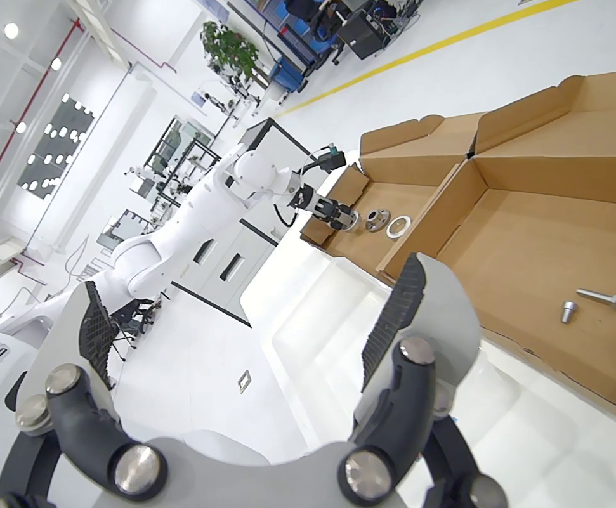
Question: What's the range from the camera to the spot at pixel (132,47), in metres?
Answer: 4.780 metres

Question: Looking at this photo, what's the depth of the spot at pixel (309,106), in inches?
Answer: 183.9 inches

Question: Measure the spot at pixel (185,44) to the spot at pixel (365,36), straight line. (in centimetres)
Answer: 320.4 centimetres

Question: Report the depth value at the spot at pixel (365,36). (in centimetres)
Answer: 367.4 centimetres

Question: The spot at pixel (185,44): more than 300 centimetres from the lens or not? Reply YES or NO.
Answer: YES

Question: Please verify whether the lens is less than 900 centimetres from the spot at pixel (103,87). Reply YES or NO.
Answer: YES

